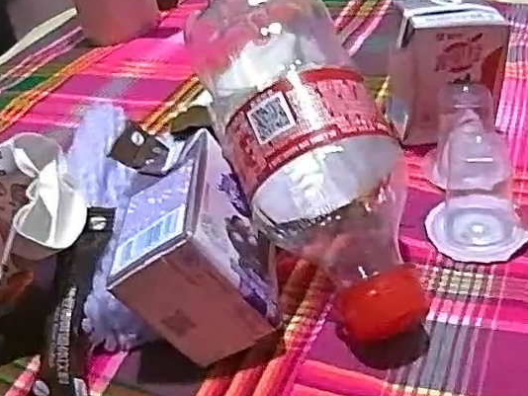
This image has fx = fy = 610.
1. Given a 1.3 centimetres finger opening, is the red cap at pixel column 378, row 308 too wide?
yes
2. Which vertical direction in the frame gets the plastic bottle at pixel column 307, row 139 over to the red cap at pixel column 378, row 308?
down
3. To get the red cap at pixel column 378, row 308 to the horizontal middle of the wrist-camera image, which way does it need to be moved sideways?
left
